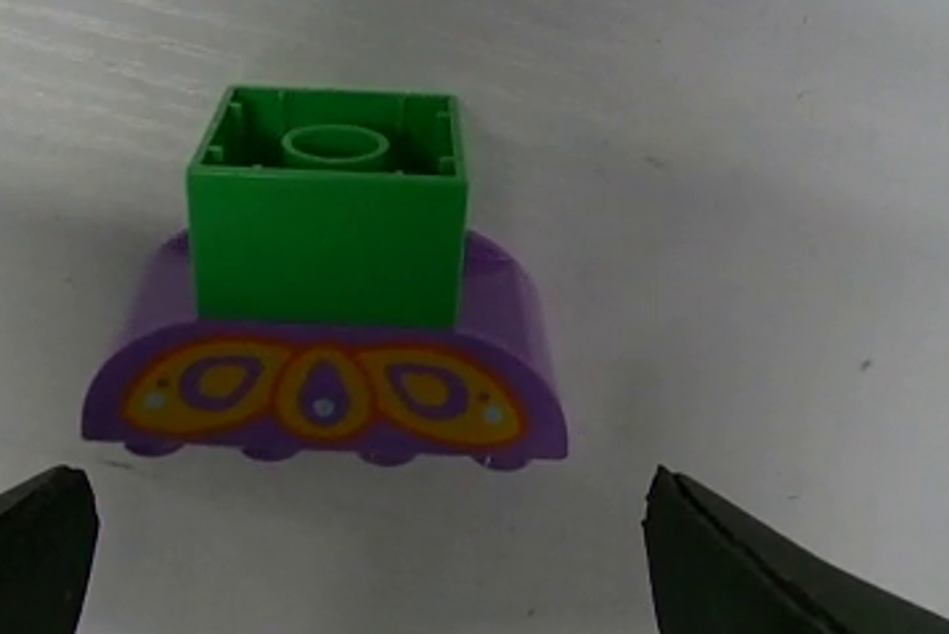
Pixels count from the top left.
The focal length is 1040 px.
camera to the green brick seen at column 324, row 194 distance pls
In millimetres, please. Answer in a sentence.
The estimated depth of the green brick seen at column 324, row 194 from the camera is 117 millimetres.
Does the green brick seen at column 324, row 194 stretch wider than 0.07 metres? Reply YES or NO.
NO
